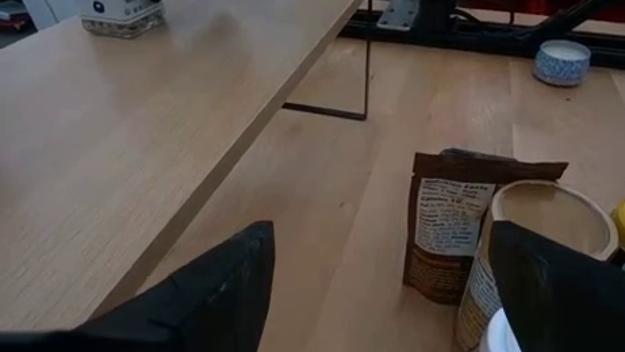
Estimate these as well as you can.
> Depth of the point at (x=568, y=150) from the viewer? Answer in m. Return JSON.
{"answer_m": 0.427}
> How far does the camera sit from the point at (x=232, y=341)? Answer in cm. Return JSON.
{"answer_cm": 7.9}
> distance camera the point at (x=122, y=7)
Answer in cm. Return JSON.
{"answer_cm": 28.8}
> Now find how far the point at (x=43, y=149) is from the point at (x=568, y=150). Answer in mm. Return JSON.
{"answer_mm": 442}
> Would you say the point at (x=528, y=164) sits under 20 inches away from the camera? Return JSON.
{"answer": true}
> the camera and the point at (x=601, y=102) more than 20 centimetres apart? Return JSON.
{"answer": true}
